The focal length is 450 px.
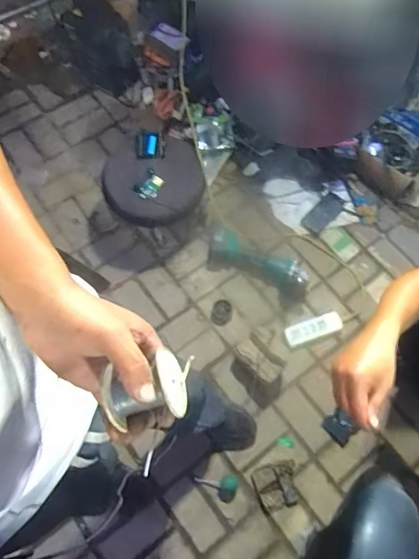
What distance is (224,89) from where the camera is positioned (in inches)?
70.38

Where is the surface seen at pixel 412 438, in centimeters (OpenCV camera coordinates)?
(58.1, 45.3, 122.7)

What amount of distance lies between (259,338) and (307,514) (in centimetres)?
48.1

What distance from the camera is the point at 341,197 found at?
5.102 ft

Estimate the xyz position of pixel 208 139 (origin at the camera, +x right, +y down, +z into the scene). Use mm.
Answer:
(3, -501, 1620)

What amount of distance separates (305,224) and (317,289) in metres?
0.248

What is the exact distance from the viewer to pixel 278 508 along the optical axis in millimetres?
1184

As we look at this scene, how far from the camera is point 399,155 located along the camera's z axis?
1536mm

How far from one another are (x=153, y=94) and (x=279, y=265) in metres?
0.836

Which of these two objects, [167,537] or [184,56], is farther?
[184,56]

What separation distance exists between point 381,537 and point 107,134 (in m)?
1.515

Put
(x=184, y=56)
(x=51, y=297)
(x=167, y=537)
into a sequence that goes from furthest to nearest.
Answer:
(x=184, y=56)
(x=167, y=537)
(x=51, y=297)

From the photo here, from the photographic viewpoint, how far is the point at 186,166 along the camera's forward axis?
1.402 meters

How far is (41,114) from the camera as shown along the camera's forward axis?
1.749 metres

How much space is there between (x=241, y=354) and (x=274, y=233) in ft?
1.494

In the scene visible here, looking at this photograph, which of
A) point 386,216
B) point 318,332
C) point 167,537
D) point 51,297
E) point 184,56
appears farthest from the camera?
point 184,56

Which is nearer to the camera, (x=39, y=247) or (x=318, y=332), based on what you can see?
(x=39, y=247)

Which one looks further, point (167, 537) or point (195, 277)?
point (195, 277)

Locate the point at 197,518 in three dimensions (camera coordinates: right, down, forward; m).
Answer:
(-0.029, 0.632, 1.189)

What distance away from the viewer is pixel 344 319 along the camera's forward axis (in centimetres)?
138.4

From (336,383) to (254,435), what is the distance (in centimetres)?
63.1

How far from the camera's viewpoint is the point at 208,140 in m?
1.626

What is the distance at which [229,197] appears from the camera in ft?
5.232
